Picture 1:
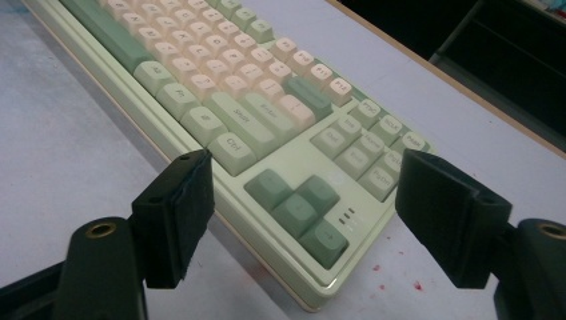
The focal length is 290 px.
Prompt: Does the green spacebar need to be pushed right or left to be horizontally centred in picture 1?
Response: right

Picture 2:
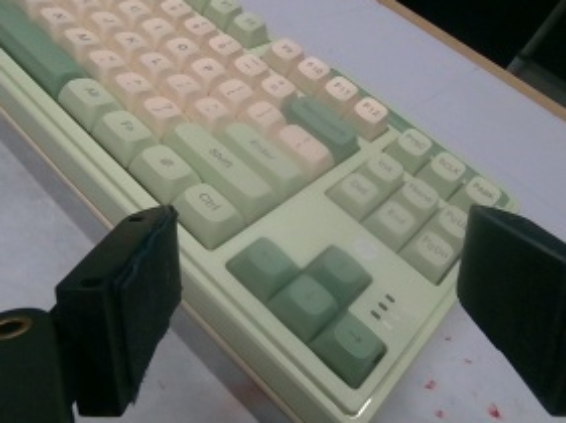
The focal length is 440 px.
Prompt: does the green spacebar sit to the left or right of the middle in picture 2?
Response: left

